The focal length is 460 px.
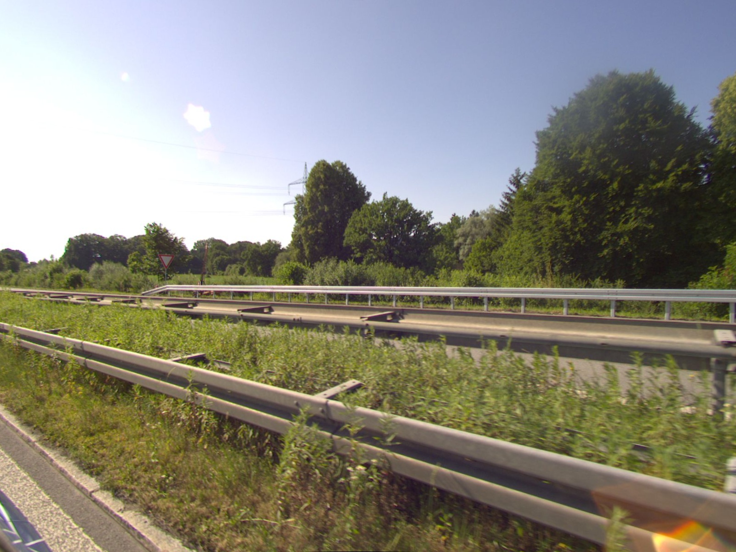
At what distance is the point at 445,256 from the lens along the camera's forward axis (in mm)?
71957

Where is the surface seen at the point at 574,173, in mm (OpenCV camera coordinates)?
(16758, -8069, 37454)

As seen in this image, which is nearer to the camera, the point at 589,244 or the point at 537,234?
the point at 589,244

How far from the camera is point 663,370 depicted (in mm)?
2853

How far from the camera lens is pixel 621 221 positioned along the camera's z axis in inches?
1405

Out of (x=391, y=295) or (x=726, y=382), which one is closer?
(x=726, y=382)

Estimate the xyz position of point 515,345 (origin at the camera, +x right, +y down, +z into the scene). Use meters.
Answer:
(1.02, 0.46, 3.18)

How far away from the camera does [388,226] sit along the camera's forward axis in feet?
246

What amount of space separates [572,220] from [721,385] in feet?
124

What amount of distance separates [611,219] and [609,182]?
23.8ft

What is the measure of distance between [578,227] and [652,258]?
6.34 metres

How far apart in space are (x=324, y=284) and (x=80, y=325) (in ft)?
56.9

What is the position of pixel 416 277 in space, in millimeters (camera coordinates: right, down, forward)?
(2280, 47, 21804)

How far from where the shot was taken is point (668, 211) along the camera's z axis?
36.5 meters

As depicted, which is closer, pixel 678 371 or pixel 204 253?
pixel 678 371

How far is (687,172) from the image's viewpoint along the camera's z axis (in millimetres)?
34359

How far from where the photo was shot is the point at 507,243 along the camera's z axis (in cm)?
5516

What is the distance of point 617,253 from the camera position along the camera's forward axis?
35551 mm

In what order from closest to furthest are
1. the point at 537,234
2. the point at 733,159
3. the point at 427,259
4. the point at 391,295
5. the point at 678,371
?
1. the point at 678,371
2. the point at 391,295
3. the point at 733,159
4. the point at 537,234
5. the point at 427,259

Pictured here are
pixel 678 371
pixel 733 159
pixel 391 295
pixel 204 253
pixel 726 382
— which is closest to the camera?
pixel 726 382

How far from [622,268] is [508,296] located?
25.5 meters

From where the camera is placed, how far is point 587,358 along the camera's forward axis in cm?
340

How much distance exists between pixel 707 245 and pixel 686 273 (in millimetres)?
3172
